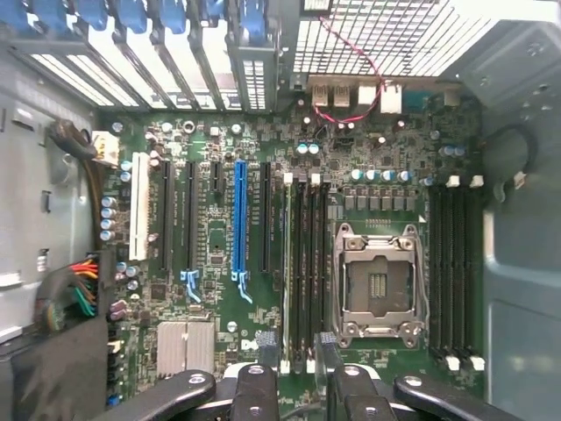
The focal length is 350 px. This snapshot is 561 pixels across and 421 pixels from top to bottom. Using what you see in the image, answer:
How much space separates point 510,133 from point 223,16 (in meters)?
0.23

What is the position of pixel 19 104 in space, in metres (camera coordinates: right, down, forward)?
(-0.153, -0.065, 0.201)

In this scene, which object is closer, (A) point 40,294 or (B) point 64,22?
(B) point 64,22

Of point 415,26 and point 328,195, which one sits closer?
point 415,26

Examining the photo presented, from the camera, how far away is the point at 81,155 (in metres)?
0.24

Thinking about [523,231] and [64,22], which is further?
[523,231]

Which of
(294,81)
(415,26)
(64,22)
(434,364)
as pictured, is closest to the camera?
(64,22)

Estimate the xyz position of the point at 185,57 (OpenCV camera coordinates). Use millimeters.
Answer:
(-55, -92, 200)

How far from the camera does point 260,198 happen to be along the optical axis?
285mm

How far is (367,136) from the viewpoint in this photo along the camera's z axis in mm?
295

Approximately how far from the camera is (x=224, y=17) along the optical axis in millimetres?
180

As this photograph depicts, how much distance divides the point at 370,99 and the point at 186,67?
0.14 meters

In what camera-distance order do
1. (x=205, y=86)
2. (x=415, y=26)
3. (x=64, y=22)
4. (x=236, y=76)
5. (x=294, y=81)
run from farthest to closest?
(x=294, y=81)
(x=205, y=86)
(x=236, y=76)
(x=415, y=26)
(x=64, y=22)

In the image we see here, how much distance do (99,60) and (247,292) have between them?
0.20 m

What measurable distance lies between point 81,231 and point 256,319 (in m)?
0.16

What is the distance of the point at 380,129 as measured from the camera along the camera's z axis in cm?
29.6

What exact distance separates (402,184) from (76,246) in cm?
26.7

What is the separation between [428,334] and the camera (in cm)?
28.9

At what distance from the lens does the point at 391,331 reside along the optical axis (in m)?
0.28

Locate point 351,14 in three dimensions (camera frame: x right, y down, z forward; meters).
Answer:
(0.039, -0.109, 0.186)

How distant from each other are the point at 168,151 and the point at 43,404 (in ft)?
0.63

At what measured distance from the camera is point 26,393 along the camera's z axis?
0.17 m

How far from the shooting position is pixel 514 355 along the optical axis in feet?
0.84
